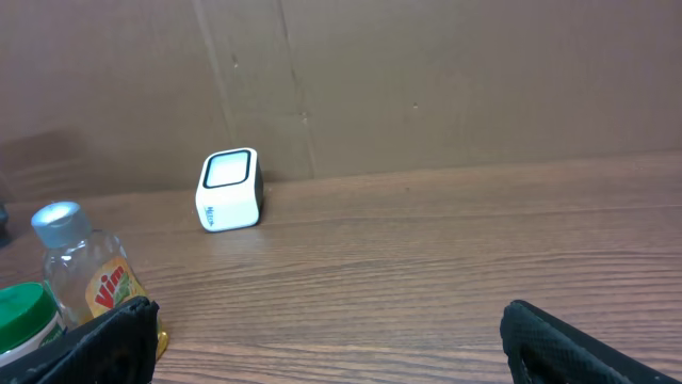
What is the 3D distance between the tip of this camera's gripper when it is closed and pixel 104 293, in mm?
263

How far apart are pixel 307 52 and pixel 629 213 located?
0.498 meters

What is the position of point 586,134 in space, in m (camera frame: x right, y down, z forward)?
(0.399, -0.089, 0.549)

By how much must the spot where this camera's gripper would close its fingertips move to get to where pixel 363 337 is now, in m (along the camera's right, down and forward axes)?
(0.024, 0.098, 0.216)

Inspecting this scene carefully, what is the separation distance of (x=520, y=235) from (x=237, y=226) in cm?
38.7

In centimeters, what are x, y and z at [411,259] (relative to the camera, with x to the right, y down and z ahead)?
(8.6, 8.0, 40.0)

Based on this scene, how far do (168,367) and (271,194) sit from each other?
0.345 metres

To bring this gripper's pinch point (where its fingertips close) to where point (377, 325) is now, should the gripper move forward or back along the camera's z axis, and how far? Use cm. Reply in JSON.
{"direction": "forward", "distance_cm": 22.6}

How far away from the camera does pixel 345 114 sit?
0.596 metres

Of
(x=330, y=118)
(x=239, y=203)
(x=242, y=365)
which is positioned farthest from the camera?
(x=330, y=118)

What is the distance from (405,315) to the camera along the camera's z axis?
0.328m

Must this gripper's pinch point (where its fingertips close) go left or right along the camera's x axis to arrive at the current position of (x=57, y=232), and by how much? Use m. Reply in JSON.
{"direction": "left", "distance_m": 0.208}

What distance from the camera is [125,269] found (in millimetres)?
294

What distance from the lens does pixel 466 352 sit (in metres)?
0.283

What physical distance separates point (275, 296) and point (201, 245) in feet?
0.586

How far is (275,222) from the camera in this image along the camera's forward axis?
0.527m

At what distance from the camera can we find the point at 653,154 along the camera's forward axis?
54.0 cm

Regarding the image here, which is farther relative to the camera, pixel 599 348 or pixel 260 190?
pixel 260 190

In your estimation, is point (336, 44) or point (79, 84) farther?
point (79, 84)

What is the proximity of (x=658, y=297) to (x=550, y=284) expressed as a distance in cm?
8.2

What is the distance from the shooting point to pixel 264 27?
555mm

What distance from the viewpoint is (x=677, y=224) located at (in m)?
0.386

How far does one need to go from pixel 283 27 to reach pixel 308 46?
0.048 m

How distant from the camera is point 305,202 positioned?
572 millimetres

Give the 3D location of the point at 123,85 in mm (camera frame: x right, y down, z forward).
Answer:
(-400, -195, 638)

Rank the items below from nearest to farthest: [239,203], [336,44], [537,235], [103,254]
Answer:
[103,254]
[537,235]
[239,203]
[336,44]

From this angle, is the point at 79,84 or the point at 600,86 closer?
the point at 600,86
